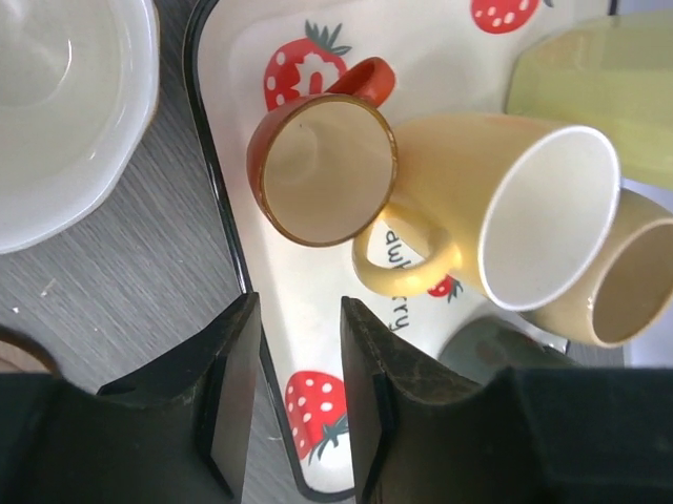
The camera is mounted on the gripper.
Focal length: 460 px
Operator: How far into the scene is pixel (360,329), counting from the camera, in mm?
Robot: around 112 mm
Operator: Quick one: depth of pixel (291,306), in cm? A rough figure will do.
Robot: around 27 cm
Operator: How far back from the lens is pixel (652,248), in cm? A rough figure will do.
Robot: around 29 cm
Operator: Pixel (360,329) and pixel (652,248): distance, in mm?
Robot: around 261 mm
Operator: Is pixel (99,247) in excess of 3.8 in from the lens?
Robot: yep
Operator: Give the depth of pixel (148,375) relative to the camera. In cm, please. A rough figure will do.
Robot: around 8 cm
